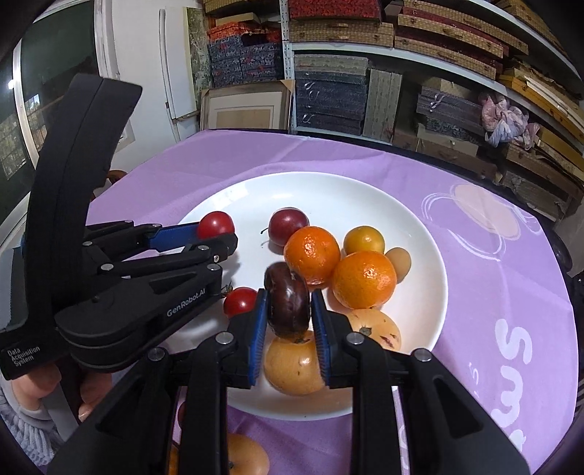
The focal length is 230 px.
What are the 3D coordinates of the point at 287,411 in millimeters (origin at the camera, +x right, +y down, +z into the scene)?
(-1, 94, 97)

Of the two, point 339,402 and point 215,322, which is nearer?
point 339,402

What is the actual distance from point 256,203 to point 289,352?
0.605 ft

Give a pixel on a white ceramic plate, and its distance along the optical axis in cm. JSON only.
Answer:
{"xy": [365, 197], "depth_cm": 24.4}

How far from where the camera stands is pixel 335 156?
1.289ft

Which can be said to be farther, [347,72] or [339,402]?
[347,72]

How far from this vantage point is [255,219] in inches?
9.92

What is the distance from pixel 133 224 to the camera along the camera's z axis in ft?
0.484

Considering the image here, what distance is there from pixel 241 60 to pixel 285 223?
4.730 feet

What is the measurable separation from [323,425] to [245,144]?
503mm

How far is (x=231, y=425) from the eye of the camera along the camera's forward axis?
113 mm

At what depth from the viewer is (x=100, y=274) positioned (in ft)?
0.245

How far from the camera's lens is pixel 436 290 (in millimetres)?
150

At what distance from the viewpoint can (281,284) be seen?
0.354 feet

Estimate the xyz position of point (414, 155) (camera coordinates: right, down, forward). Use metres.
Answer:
(0.651, -0.440, 0.972)

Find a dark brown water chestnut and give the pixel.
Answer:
(287, 300)

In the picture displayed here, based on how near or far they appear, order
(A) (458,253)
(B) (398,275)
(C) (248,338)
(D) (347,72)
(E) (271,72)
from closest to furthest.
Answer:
(C) (248,338), (B) (398,275), (A) (458,253), (D) (347,72), (E) (271,72)

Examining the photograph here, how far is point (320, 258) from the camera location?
166mm

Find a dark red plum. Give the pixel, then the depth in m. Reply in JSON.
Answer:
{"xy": [288, 225], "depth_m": 0.196}

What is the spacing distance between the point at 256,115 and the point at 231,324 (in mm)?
1286
